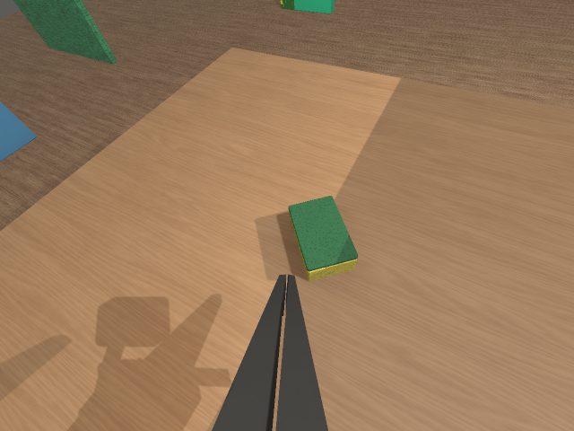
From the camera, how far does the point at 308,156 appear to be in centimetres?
43.6

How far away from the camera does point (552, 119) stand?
0.436 metres

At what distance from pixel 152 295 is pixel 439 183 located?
0.414m

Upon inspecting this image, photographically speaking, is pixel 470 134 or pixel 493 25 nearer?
pixel 470 134

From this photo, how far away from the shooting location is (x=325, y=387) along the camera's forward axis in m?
0.257

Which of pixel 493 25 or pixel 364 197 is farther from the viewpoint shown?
pixel 493 25

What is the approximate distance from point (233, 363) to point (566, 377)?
0.315 metres

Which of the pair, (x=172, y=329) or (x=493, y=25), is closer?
(x=172, y=329)

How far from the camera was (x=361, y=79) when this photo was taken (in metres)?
0.550

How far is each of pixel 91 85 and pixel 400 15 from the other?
2439 millimetres

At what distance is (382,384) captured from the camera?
254 mm

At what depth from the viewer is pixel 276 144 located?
460 mm

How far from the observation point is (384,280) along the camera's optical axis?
310 mm

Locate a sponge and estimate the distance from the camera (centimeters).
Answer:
(322,238), 30.6 centimeters

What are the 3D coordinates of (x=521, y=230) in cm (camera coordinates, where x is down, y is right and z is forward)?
(1.8, 29.3, 33.1)

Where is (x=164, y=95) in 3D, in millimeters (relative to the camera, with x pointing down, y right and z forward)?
(-795, -813, 1761)

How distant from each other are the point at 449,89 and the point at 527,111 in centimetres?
13.0

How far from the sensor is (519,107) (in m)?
0.460
